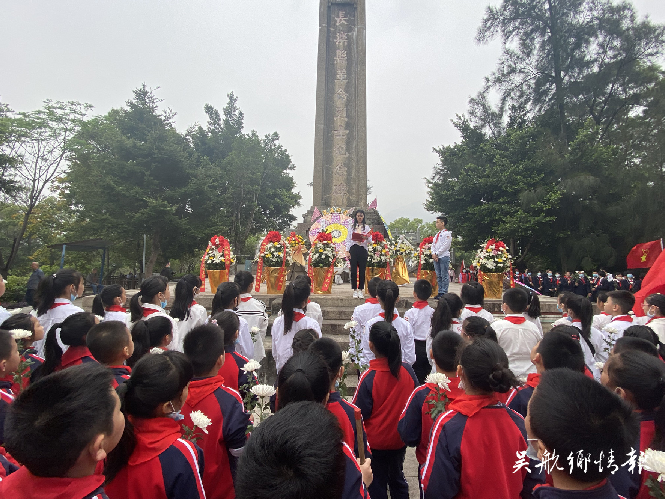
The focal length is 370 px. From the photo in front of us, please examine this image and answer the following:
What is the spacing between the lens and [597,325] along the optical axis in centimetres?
373

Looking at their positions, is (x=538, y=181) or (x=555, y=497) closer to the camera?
(x=555, y=497)

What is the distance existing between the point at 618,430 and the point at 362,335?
2.68 meters

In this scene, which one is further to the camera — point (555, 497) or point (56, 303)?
point (56, 303)

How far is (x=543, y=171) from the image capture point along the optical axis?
18.2 m

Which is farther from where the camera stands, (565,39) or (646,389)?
(565,39)

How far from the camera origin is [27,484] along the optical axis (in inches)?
39.9

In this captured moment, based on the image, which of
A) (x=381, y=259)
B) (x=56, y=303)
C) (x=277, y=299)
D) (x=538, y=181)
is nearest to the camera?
(x=56, y=303)

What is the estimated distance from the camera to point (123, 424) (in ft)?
3.92

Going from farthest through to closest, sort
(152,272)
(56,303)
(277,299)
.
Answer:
(152,272) > (277,299) > (56,303)

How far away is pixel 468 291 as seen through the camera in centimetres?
383

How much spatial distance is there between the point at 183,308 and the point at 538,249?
2040 cm

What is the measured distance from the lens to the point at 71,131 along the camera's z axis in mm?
19578

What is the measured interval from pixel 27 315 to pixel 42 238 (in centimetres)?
2633

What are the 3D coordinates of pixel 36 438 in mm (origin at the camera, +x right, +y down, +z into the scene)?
(-825, 527, 1017)

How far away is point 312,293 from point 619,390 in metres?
6.58

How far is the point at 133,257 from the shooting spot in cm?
2231

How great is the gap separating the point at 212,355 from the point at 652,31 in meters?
26.0

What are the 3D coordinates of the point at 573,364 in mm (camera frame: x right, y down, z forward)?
(1292, 614, 1954)

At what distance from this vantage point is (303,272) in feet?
34.0

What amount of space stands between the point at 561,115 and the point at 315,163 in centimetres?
1579

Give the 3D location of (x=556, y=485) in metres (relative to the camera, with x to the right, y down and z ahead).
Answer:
(0.68, 0.72, 1.11)

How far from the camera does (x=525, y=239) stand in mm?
19312
